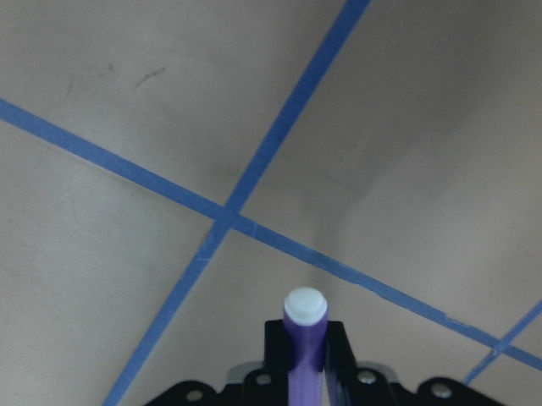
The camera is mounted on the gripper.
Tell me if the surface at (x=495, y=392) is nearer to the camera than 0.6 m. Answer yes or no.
Yes
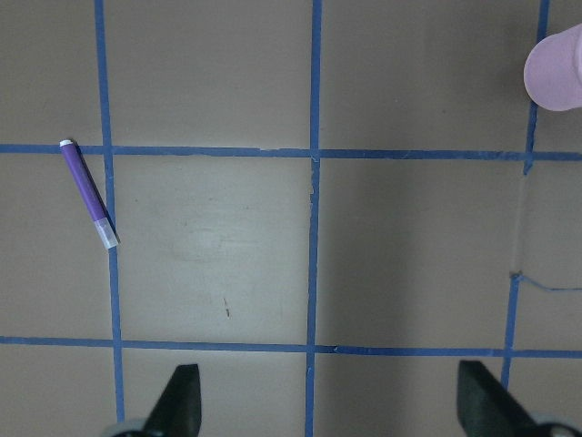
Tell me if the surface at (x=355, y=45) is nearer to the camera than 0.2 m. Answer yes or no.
No
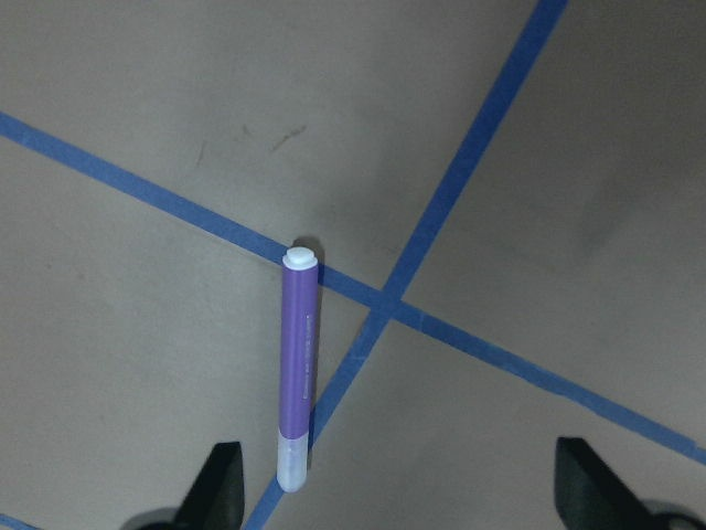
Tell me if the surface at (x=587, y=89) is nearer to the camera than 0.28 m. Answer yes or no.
Yes
